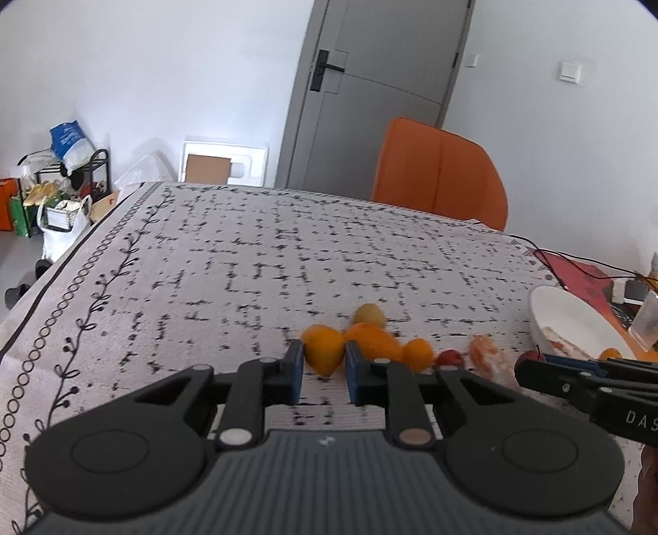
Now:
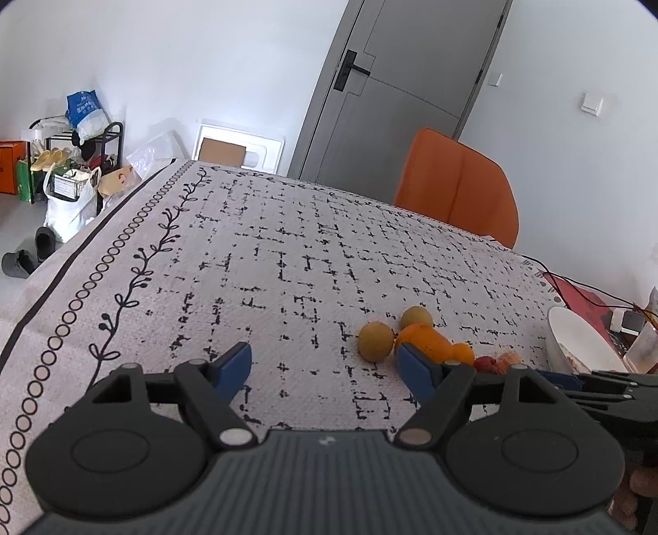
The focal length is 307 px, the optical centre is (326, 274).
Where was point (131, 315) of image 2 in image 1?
[89, 336]
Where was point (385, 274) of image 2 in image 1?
[342, 272]
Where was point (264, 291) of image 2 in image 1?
[209, 303]
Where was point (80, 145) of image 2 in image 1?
[69, 176]
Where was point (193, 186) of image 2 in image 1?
[157, 208]
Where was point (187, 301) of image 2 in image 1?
[137, 320]
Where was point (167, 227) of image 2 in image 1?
[128, 252]
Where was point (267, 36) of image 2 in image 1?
[238, 46]
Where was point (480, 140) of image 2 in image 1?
[464, 123]
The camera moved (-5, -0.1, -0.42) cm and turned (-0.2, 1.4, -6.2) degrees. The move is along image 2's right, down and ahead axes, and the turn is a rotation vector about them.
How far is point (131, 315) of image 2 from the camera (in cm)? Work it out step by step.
Match in image 1: (89, 336)
Lens distortion: too large to triangulate
Depth ≈ 16.3 cm
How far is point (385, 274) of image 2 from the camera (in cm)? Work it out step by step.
Match in image 1: (342, 272)
Lens distortion: small
Without the rotation = (342, 272) rotated by (0.2, -1.4, 6.2) degrees = (335, 272)
Parallax in x = 335 - 385 = -50 px
Pixels from centre = 335 - 326 = 9 px
Depth = (focal length * move right - pixels from centre * move ahead) / parallax = (307 * (-5) - 9 * (-0.42)) / (-50) = (-1535 - (-3.78)) / (-50) = -1531.22 / (-50) = 30.6 cm
